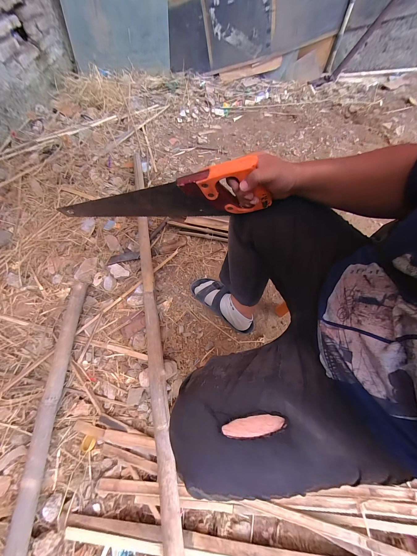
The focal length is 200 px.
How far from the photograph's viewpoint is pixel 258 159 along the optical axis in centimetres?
33.2

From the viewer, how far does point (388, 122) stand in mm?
1599

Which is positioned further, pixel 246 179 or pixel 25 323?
pixel 25 323

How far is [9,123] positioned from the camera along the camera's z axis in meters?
1.301

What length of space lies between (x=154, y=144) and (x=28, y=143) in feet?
2.458

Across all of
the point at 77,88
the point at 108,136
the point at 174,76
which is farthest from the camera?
the point at 174,76

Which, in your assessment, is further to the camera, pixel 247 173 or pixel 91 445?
pixel 91 445

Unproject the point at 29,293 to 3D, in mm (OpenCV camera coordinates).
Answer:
(-664, 58, 760)

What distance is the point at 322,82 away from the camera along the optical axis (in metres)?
1.984

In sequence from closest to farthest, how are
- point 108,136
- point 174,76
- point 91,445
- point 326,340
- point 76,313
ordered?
point 326,340 → point 91,445 → point 76,313 → point 108,136 → point 174,76

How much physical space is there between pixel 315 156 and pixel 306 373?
147.6cm

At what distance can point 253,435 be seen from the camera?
0.241m

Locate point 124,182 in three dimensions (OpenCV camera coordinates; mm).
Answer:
(-450, -515, 1100)

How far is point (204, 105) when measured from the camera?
1588 millimetres

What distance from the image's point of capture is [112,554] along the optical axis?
488mm

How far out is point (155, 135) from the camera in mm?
1373

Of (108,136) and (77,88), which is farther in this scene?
(77,88)

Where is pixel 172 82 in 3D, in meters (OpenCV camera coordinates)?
(-0.304, -1.654, 1.730)

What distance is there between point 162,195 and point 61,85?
2.132m

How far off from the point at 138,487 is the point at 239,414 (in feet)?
1.673

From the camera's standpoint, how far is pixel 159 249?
2.810 feet

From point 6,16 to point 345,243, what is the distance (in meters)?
2.421

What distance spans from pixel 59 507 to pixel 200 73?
2722mm
